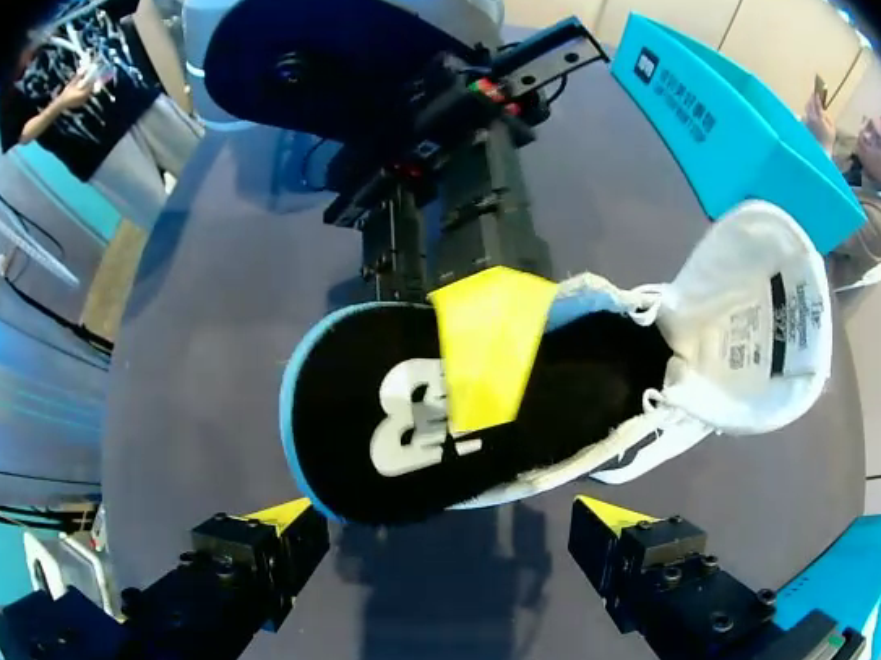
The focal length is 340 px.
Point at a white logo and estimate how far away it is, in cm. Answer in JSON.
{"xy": [406, 441], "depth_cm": 8.2}
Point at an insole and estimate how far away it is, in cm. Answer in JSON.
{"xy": [346, 432], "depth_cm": 7.1}
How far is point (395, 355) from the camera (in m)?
0.08
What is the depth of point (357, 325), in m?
0.07
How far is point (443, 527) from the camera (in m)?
0.20
